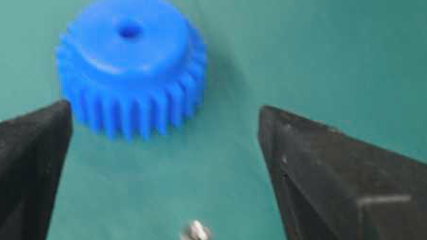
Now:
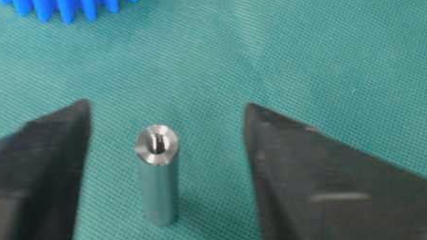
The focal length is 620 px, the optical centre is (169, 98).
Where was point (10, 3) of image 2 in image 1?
[88, 125]
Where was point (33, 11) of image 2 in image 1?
[104, 133]
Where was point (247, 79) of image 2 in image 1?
[260, 191]
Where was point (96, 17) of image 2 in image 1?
[150, 138]
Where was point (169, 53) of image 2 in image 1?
[202, 168]
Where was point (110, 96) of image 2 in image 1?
[157, 197]
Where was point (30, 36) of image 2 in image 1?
[100, 149]
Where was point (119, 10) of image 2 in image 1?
[167, 132]
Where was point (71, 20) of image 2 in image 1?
[131, 140]
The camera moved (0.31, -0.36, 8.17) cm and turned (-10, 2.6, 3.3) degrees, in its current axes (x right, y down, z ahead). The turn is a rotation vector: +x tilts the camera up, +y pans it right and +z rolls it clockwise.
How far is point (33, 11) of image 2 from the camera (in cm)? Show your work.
In image 1: (104, 133)
Lens distortion: small
With the camera's turn undone = (104, 133) rotated by (10, -2.6, -3.3) degrees = (74, 29)
Shift in x = 74 - 33 = 41 px
Pixels from centre = 74 - 169 = -95 px
Depth = (focal length × move right - pixels from centre × move ahead) / shift = (620 × 0.31 - (-95) × 8.17) / 41 = (192.2 - (-776.15)) / 41 = 968.35 / 41 = 23.6 cm
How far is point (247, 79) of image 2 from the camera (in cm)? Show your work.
In image 1: (260, 191)
Lens distortion: small
With the camera's turn undone = (260, 191) rotated by (10, -2.6, -3.3) degrees = (233, 77)
Shift in x = 233 - 247 = -14 px
Pixels from centre = 233 - 169 = 64 px
Depth = (focal length × move right - pixels from centre × move ahead) / shift = (620 × 0.31 - 64 × 8.17) / (-14) = (192.2 - 522.88) / (-14) = -330.68 / (-14) = 23.6 cm
